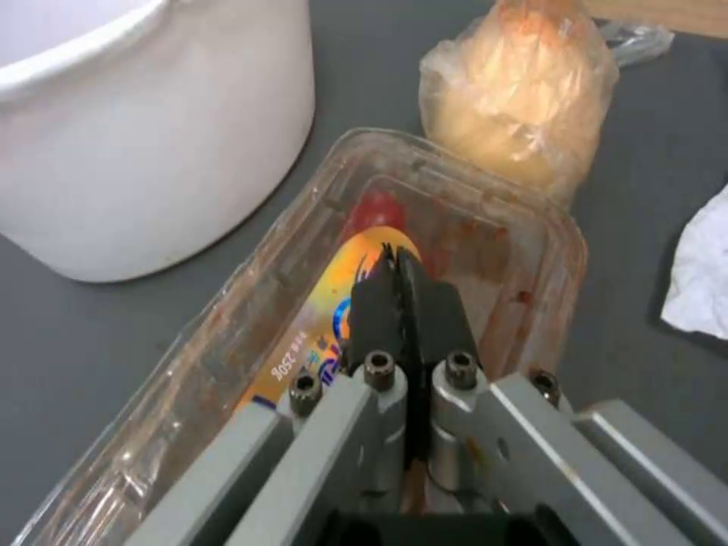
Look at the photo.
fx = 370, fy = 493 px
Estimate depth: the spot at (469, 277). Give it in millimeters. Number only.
160
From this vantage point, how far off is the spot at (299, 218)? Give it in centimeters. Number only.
19.2
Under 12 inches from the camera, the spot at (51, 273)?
yep
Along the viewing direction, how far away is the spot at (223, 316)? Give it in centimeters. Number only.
17.4
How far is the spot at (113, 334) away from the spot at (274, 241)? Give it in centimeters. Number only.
8.5
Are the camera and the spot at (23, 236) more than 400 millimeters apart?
nope
